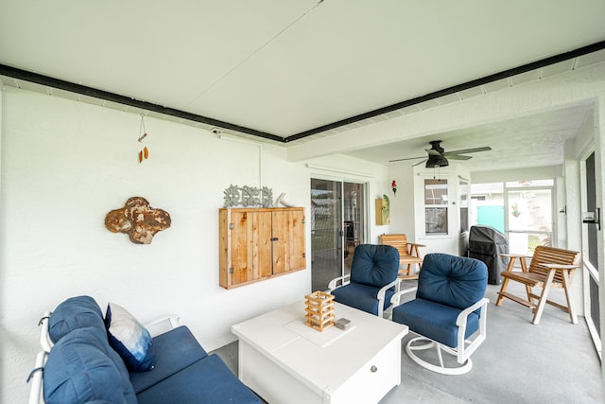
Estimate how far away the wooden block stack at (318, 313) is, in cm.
218.9
